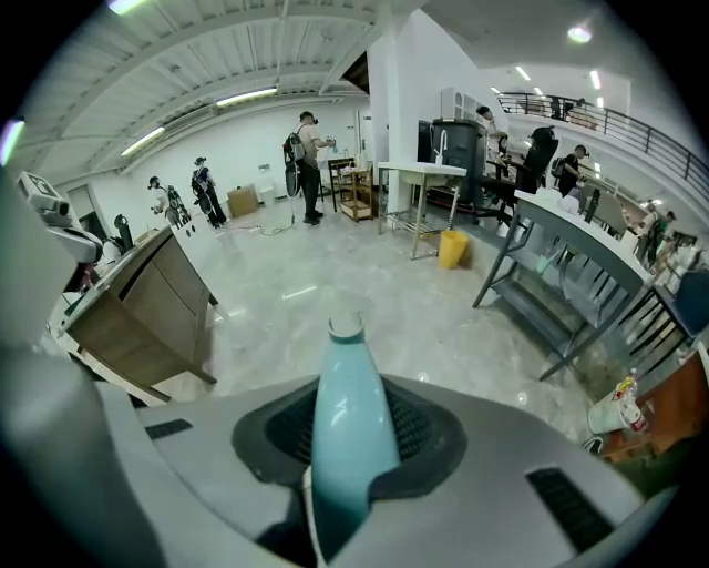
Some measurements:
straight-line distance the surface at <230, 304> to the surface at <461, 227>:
2.17m
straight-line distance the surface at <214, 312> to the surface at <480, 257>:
2.33m
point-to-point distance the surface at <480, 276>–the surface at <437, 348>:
0.89m
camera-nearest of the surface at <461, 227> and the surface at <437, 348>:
the surface at <437, 348>
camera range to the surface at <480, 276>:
1.28m
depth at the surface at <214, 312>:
1.17m
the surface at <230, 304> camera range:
1.22m
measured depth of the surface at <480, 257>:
1.25m
